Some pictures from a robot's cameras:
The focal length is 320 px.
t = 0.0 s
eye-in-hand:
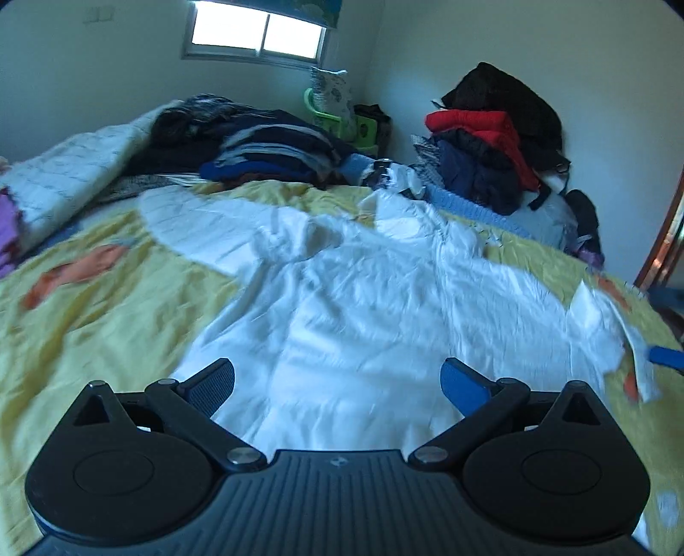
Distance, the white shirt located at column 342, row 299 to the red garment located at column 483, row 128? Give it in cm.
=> About 148.3 cm, straight-line.
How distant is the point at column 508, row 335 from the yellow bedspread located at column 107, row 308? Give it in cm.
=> It's about 52.1 cm.
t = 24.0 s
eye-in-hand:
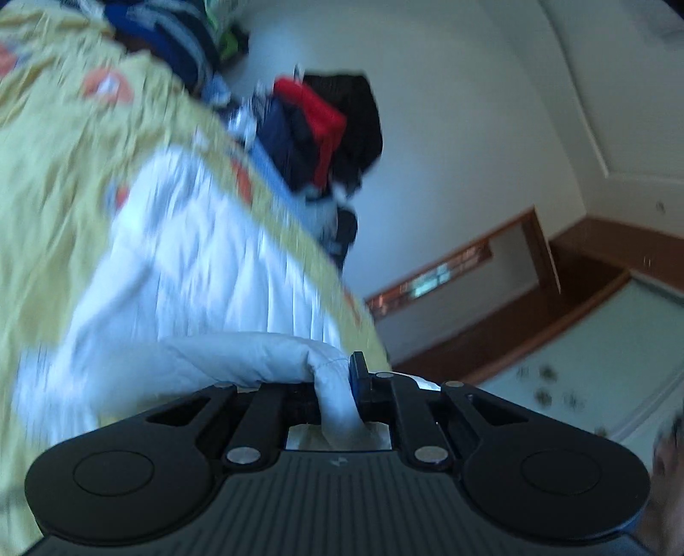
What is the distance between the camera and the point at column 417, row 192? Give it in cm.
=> Approximately 234.9 cm.
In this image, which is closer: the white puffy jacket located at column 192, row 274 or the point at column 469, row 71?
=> It's the white puffy jacket located at column 192, row 274.
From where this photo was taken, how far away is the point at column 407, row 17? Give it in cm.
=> That's 192.9 cm.
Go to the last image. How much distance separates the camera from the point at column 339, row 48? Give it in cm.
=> That's 203.4 cm.
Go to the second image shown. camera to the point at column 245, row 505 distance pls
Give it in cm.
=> The depth is 4.6 cm.
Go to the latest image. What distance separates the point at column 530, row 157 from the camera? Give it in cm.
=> It's 222.1 cm away.
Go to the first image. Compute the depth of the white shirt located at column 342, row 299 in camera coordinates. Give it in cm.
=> Roughly 38.7 cm.
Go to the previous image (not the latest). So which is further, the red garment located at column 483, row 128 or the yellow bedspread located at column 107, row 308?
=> The red garment is more distant.
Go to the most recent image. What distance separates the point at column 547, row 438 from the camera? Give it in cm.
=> Estimated at 5.7 cm.
